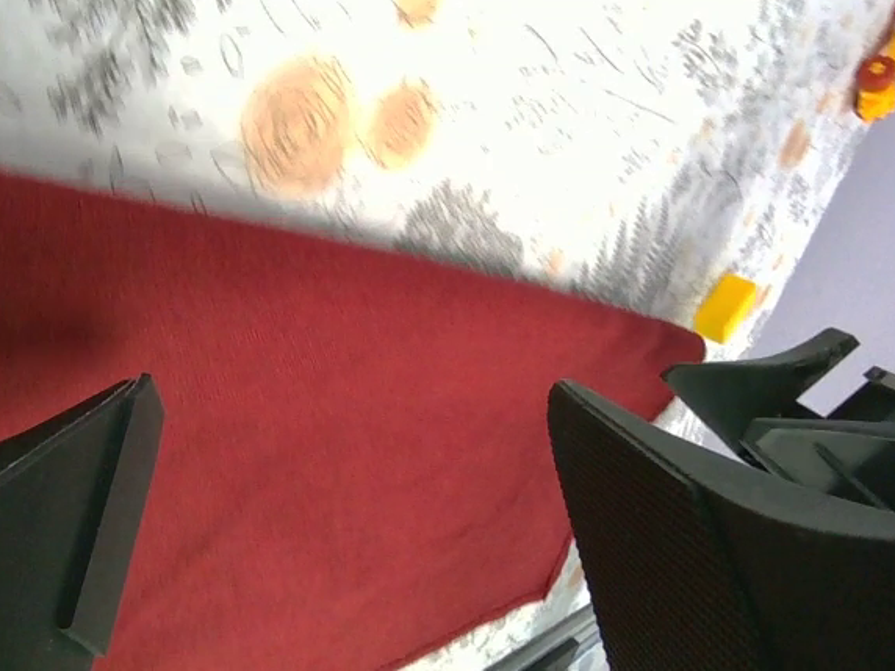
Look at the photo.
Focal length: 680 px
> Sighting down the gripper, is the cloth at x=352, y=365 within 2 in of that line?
No.
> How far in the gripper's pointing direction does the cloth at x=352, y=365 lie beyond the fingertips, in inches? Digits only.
2.3
